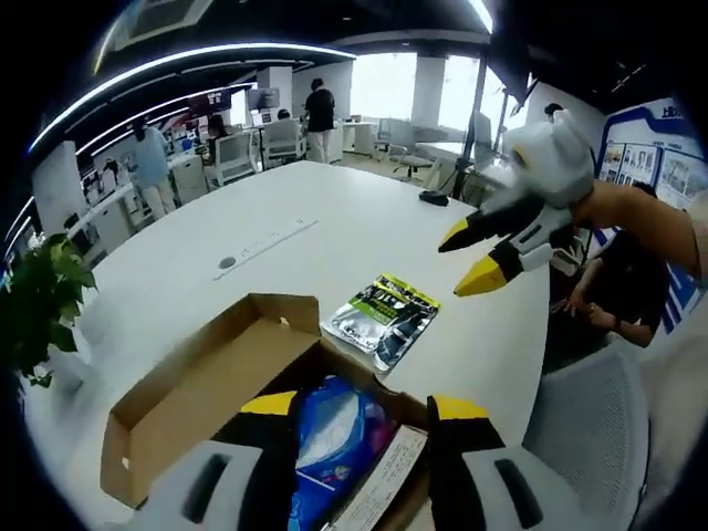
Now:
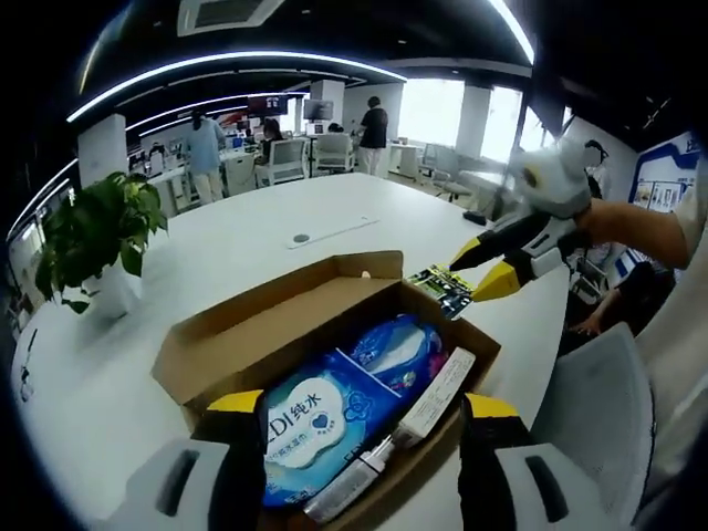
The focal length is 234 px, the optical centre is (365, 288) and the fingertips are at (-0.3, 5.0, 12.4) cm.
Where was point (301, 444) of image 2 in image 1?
out of view
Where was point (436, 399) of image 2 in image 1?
[372, 502]
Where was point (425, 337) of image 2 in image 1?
[358, 414]
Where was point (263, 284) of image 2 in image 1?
[178, 348]
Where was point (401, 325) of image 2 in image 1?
[328, 397]
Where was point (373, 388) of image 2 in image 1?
[302, 482]
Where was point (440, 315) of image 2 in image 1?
[375, 383]
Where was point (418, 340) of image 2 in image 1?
[353, 414]
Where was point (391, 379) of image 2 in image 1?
[320, 472]
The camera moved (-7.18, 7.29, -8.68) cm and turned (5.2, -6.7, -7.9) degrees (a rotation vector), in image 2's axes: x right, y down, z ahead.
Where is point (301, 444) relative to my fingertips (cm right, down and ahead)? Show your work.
Same point in image 1: out of view, so can't triangulate
Depth ≈ 17.4 cm
Right of the camera ≈ -5.8 cm
Down from the camera ≈ 14.2 cm
From the fingertips = (right, down, depth) - fingertips = (-5.8, 14.2, 17.4) - (-0.3, 5.0, 12.4) = (-5.5, 9.2, 5.0) cm
Is that point where the fingertips would close? no
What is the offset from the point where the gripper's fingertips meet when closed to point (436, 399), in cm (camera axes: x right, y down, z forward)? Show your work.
Same point in image 1: (372, 502)
Lens distortion: too large to triangulate
Depth ≈ 19.8 cm
Right of the camera ≈ 6.8 cm
Down from the camera ≈ 10.6 cm
From the fingertips = (right, down, depth) - fingertips = (6.8, 10.6, 19.8) - (-0.3, 5.0, 12.4) = (7.1, 5.6, 7.4) cm
Is that point where the fingertips would close? no
